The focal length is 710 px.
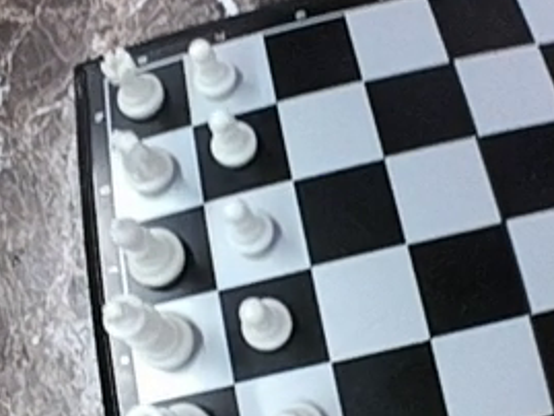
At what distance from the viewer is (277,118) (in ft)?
0.818

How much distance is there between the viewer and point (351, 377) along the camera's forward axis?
21.1 centimetres

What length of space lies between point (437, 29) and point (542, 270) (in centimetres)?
9.7

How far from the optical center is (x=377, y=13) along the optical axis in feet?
0.845

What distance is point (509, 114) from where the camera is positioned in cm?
23.2

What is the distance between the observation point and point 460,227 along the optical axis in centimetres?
22.1

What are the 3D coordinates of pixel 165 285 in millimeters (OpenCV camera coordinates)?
(-37, 25, 235)

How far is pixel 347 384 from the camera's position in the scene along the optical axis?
0.211 metres

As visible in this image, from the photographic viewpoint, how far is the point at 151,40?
0.906 ft

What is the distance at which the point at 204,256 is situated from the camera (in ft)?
0.772

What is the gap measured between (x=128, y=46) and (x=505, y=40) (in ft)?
0.476

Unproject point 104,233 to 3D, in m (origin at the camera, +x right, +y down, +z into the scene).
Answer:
(-0.062, 0.008, 0.248)

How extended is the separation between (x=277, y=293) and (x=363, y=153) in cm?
5.6

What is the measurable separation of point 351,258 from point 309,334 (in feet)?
0.091

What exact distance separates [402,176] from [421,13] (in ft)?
0.221

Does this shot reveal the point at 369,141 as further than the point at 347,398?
Yes

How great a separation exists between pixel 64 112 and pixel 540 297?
0.666 ft

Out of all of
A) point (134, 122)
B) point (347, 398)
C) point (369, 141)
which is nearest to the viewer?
point (347, 398)

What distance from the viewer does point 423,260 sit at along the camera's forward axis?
22.0 cm

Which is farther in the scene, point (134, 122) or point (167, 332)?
point (134, 122)

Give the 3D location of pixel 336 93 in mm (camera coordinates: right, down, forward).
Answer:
(21, -41, 248)

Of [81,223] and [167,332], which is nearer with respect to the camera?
[167,332]

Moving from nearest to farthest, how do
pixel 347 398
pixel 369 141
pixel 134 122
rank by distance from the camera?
pixel 347 398 → pixel 369 141 → pixel 134 122
